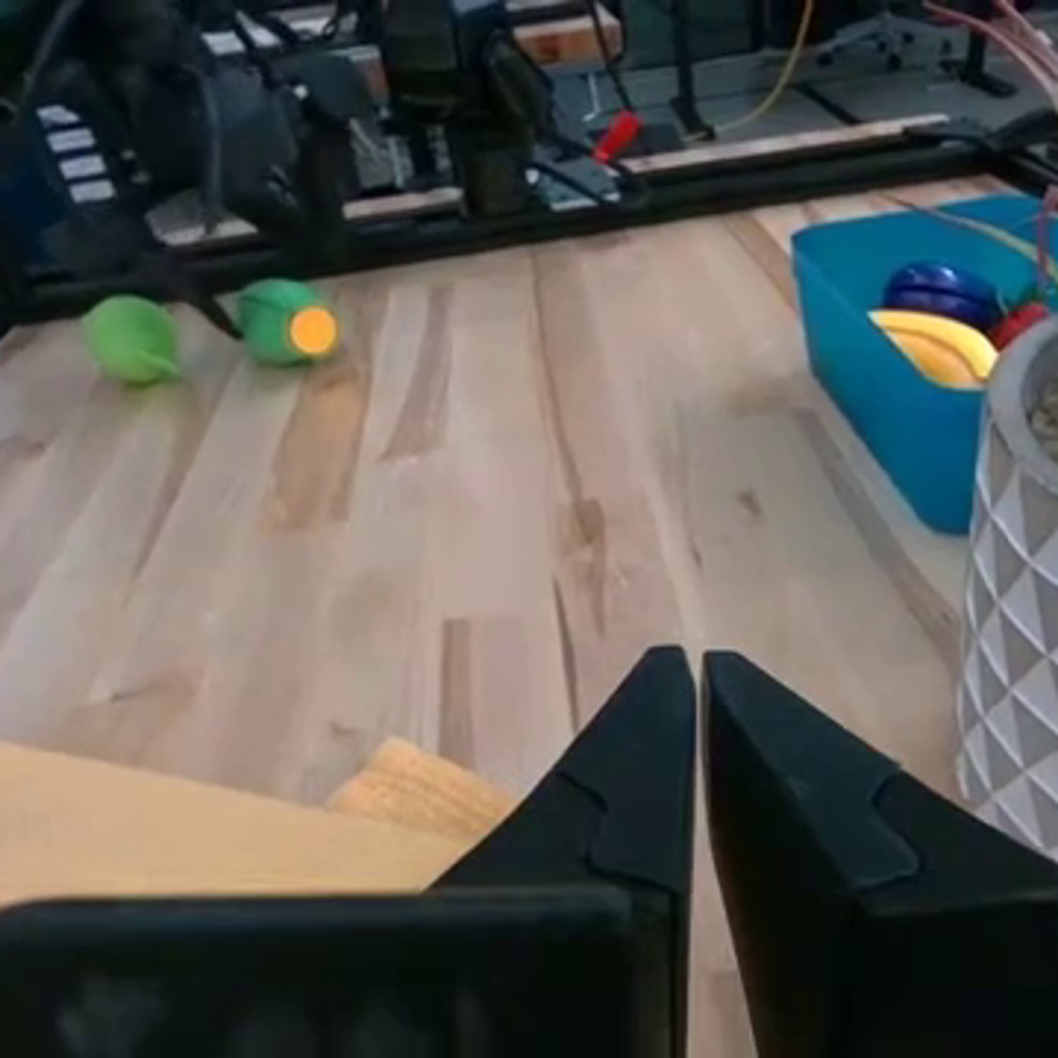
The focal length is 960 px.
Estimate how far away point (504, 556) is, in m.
0.39
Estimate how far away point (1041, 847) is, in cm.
21.5
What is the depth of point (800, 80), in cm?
463.1
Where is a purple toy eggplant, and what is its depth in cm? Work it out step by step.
Location: (930, 289)
Edges: (891, 280), (999, 306)
Span in the image = √((999 − 891)² + (306 − 280)²) = 111 px
Physical span ≈ 5.2 cm
Distance from the camera = focal length × physical span / span in the image = 960 × 5.2 / 111 = 45.0 cm
